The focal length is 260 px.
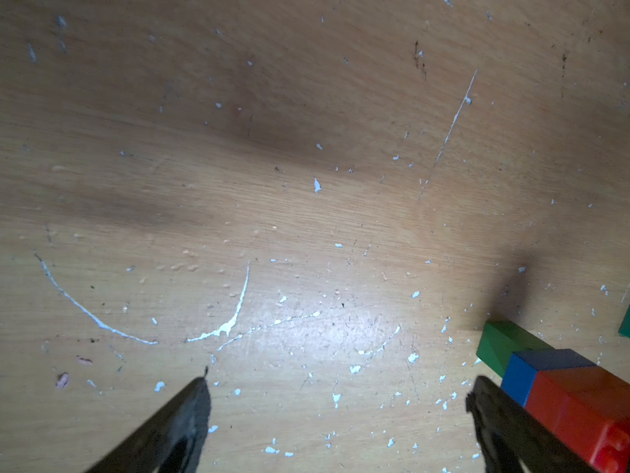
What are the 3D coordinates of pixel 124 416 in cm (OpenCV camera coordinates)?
(-11.5, 10.3, 16.9)

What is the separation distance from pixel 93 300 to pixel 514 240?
287 millimetres

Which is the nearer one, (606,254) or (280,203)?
(280,203)

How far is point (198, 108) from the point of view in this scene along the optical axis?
139mm

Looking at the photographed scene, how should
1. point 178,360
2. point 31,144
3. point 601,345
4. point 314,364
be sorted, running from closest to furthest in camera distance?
point 31,144
point 178,360
point 314,364
point 601,345

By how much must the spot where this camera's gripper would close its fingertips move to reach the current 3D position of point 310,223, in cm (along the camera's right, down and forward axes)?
(-1.0, -5.9, 7.1)

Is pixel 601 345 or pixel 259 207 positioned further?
pixel 601 345

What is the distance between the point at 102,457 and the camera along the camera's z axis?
0.566 feet

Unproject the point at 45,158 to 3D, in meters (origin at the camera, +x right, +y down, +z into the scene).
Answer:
(-0.123, -0.033, 0.132)

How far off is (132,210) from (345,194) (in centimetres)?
11.5

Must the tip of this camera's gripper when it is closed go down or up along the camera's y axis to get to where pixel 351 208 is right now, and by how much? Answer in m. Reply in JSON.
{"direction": "up", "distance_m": 0.068}

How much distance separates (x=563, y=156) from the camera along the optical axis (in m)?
0.196

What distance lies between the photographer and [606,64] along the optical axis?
185mm

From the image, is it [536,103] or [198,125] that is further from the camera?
[536,103]

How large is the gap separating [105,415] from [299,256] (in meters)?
0.145

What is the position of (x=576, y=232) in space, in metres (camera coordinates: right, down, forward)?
(0.233, -0.003, 0.218)

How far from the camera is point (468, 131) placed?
17.3 cm

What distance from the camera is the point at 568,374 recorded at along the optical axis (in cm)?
16.0

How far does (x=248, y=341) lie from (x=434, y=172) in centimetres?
16.2

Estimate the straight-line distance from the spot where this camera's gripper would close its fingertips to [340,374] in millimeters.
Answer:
114

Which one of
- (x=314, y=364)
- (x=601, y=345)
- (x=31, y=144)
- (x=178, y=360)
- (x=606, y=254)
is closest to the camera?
(x=31, y=144)

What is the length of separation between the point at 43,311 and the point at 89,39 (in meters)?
0.126

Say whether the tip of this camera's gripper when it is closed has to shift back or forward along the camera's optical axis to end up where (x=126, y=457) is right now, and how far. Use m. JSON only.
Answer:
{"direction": "back", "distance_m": 0.029}

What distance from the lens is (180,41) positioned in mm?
131

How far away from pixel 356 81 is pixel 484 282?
0.174m

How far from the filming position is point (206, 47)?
134mm

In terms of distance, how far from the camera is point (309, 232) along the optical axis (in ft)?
0.546
